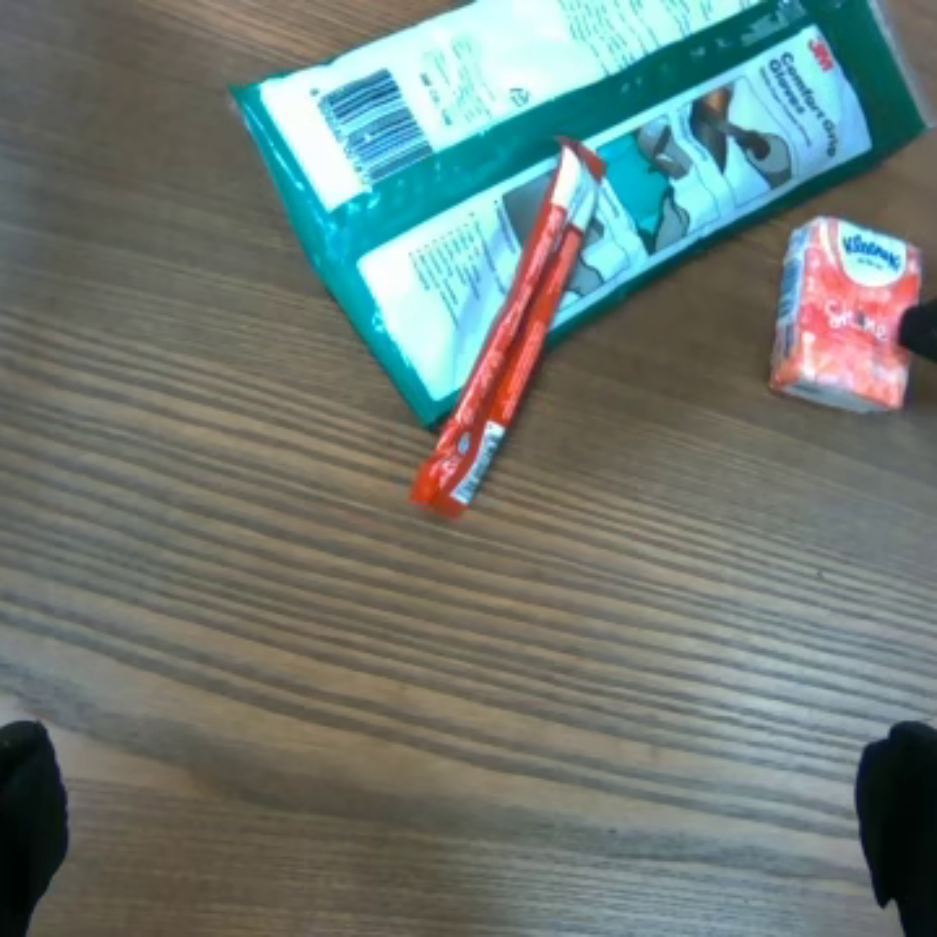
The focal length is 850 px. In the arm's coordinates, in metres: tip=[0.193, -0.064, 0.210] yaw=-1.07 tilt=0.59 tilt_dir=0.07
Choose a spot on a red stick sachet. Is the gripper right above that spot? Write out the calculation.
Red stick sachet: pixel (511, 324)
Spot straight below the gripper: (303, 602)
Error right in the image ~ 0.071 m
Error up in the image ~ 0.104 m
Image right, in the arm's axes = (cos(yaw), sin(yaw)) = (cos(-1.07), sin(-1.07)) = (0.480, -0.877)
Image up, in the arm's axes = (-sin(yaw), cos(yaw)) = (0.877, 0.480)
Move = error right * image right + error up * image up = 0.071 * (0.480, -0.877) + 0.104 * (0.877, 0.480) = (0.125, -0.012) m
Target = tip + move = (0.193, -0.064) + (0.125, -0.012) = (0.318, -0.076) m
Length of the move = sqrt(0.125**2 + (-0.012)**2) = 0.126 m
Lined up (within 0.02 m)? 0.126 >= 0.02, so no
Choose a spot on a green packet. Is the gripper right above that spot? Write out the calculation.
Green packet: pixel (396, 238)
Spot straight below the gripper: (303, 602)
Error right in the image ~ 0.029 m
Error up in the image ~ 0.135 m
Image right, in the arm's axes = (cos(yaw), sin(yaw)) = (cos(-1.07), sin(-1.07)) = (0.480, -0.877)
Image up, in the arm's axes = (-sin(yaw), cos(yaw)) = (0.877, 0.480)
Move = error right * image right + error up * image up = 0.029 * (0.480, -0.877) + 0.135 * (0.877, 0.480) = (0.132, 0.039) m
Target = tip + move = (0.193, -0.064) + (0.132, 0.039) = (0.325, -0.025) m
Length of the move = sqrt(0.132**2 + 0.039**2) = 0.138 m
Lined up (within 0.02 m)? 0.138 >= 0.02, so no
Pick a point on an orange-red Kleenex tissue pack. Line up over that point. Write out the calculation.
Orange-red Kleenex tissue pack: pixel (841, 313)
Spot straight below the gripper: (303, 602)
Error right in the image ~ 0.214 m
Error up in the image ~ 0.119 m
Image right, in the arm's axes = (cos(yaw), sin(yaw)) = (cos(-1.07), sin(-1.07)) = (0.480, -0.877)
Image up, in the arm's axes = (-sin(yaw), cos(yaw)) = (0.877, 0.480)
Move = error right * image right + error up * image up = 0.214 * (0.480, -0.877) + 0.119 * (0.877, 0.480) = (0.207, -0.131) m
Target = tip + move = (0.193, -0.064) + (0.207, -0.131) = (0.400, -0.195) m
Length of the move = sqrt(0.207**2 + (-0.131)**2) = 0.245 m
Lined up before moving (within 0.02 m)? 0.245 >= 0.02, so no
